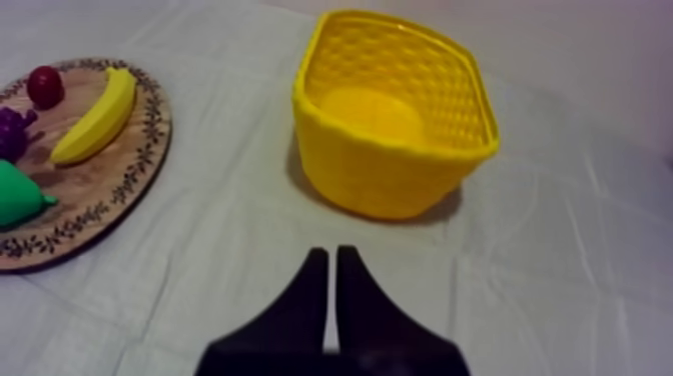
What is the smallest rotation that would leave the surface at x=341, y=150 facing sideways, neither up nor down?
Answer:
10 degrees
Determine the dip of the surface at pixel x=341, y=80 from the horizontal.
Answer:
69 degrees
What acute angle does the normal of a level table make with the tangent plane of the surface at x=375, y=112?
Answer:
89 degrees
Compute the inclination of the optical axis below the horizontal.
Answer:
50 degrees
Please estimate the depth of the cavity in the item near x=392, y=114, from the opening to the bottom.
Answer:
106 millimeters
